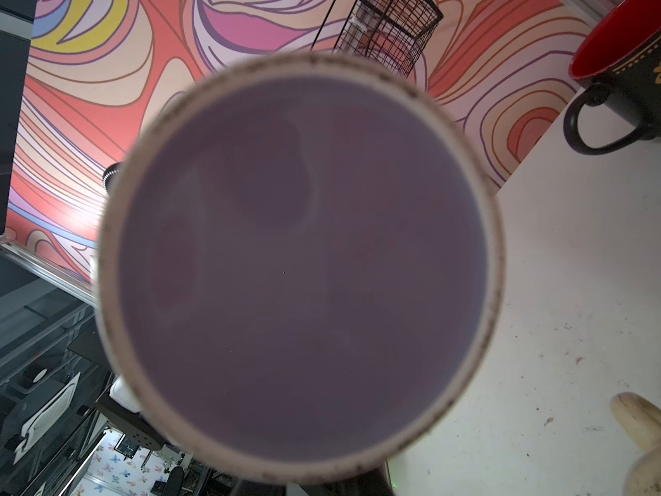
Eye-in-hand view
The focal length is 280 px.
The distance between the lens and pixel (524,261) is 16.4 in.
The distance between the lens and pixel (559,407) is 11.5 in.
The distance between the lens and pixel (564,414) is 11.3 in.
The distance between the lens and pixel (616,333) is 11.2 in.
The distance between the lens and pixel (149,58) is 20.4 in.
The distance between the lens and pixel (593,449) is 10.1 in.
